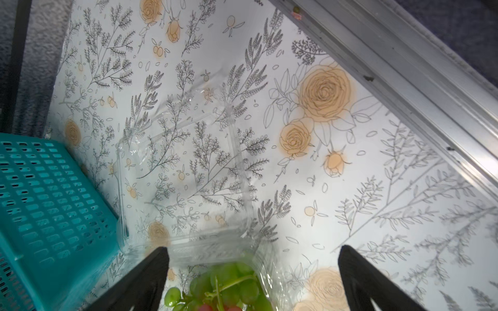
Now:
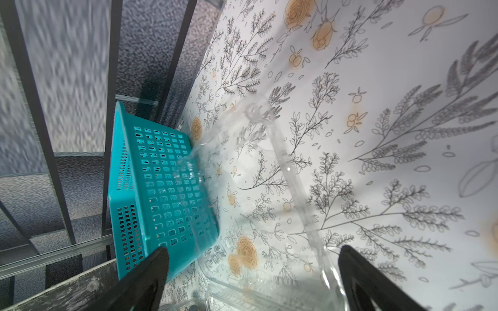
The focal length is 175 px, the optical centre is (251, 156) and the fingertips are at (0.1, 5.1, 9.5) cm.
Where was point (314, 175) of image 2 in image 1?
[194, 142]
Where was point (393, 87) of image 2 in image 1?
[223, 67]
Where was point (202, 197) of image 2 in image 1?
[98, 203]
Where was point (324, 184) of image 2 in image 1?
[202, 147]
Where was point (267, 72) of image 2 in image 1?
[137, 62]
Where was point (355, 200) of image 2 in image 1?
[222, 151]
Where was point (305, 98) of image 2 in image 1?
[173, 82]
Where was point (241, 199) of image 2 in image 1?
[142, 187]
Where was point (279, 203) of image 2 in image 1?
[175, 176]
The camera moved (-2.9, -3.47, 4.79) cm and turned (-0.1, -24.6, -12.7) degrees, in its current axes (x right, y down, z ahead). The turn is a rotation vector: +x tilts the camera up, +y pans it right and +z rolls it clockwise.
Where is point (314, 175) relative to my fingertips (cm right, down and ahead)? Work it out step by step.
Same point in image 1: (194, 142)
Lens distortion: small
Without the rotation = (194, 142) rotated by (0.1, 24.6, 12.7) degrees = (275, 139)
Shift in x = 275 - 314 = -39 px
Pixels from centre = 275 - 251 = 24 px
Depth = (focal length * move right - pixels from centre * move ahead) / shift = (175 * (-2.9) - 24 * 4.79) / (-39) = (-507.5 - 114.96) / (-39) = -622.46 / (-39) = 16.0 cm
Right of the camera = (x - centre x) * depth / focal length = (314 - 251) * 16.0 / 175 = 5.8 cm
Down from the camera = (y - centre y) * depth / focal length = (175 - 156) * 16.0 / 175 = 1.7 cm
From the fingertips = (right, down, depth) - fingertips = (5.8, 1.7, 16.0) - (0.1, 5.1, 9.5) = (5.7, -3.4, 6.5) cm
Would closing now pinch that exact spot? no
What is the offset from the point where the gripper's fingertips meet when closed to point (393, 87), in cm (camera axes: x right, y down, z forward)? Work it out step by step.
Same point in image 1: (223, 67)
Lens distortion: small
Without the rotation = (223, 67) rotated by (0.1, 24.6, 12.7) degrees = (321, 67)
Shift in x = 321 - 393 = -72 px
Pixels from centre = 321 - 251 = 70 px
Depth = (focal length * move right - pixels from centre * move ahead) / shift = (175 * (-2.9) - 70 * 4.79) / (-72) = (-507.5 - 335.3) / (-72) = -842.8 / (-72) = 11.7 cm
Right of the camera ~ 9.6 cm
Down from the camera ~ -4.4 cm
From the fingertips = (right, down, depth) - fingertips = (9.6, -4.4, 11.7) - (0.1, 5.1, 9.5) = (9.5, -9.5, 2.2) cm
Would closing now pinch that exact spot? no
